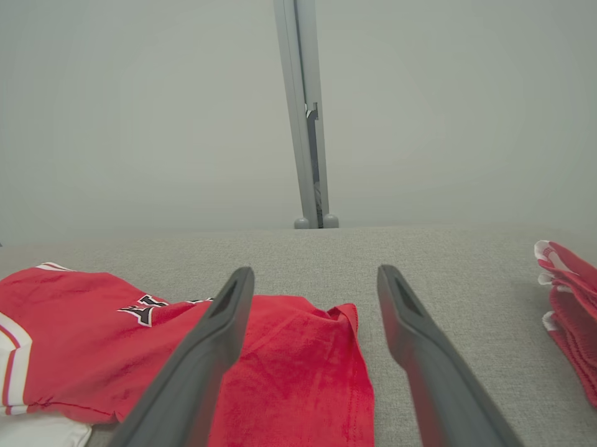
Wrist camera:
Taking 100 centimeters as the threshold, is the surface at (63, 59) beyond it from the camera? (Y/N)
N
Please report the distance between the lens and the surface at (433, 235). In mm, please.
421 millimeters
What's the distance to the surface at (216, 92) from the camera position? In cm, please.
67.4 centimeters
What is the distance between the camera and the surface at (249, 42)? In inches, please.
24.5 inches
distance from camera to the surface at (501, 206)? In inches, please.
27.9 inches
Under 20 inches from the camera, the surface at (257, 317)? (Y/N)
Y
